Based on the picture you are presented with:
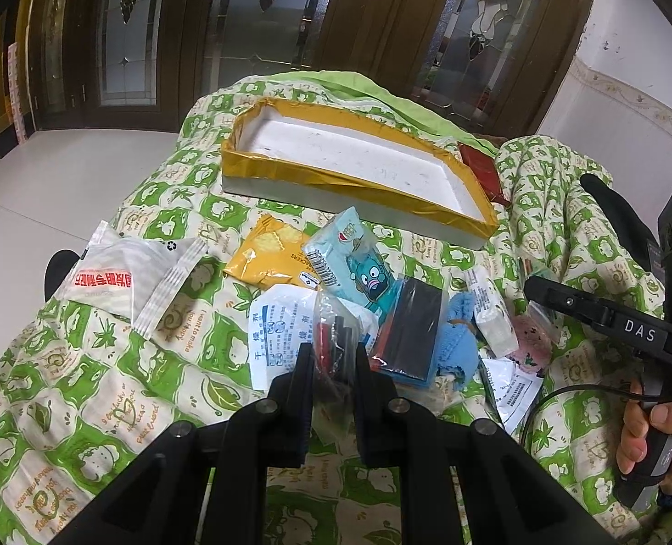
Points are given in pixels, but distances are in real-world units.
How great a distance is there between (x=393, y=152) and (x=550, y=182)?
28.4cm

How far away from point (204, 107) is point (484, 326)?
0.50m

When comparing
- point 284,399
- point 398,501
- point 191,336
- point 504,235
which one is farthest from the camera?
point 504,235

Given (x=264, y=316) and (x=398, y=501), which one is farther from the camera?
(x=264, y=316)

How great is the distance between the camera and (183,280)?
150mm

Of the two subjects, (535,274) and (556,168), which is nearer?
(535,274)

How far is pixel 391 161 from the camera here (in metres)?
0.37

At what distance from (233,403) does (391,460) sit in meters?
0.10

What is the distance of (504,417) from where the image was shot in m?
0.16

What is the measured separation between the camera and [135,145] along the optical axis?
1.05 meters

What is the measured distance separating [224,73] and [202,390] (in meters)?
1.34

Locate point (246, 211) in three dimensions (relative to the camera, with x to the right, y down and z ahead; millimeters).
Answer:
(-79, -54, 238)

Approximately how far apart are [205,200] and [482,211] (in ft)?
1.00

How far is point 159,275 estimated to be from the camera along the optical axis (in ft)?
0.46

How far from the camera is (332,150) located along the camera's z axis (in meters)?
0.34

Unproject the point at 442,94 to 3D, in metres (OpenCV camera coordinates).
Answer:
(0.441, -0.738, 0.938)

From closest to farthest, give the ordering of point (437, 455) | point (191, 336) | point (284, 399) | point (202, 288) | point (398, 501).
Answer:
point (437, 455) → point (284, 399) → point (398, 501) → point (191, 336) → point (202, 288)

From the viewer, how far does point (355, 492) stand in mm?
104

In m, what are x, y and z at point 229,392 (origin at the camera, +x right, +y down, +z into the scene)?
(-0.058, 0.065, 0.136)

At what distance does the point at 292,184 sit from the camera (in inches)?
9.27

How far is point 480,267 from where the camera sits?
23.2 cm

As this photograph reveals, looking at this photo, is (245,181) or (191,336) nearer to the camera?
(191,336)

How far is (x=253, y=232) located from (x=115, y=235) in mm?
116
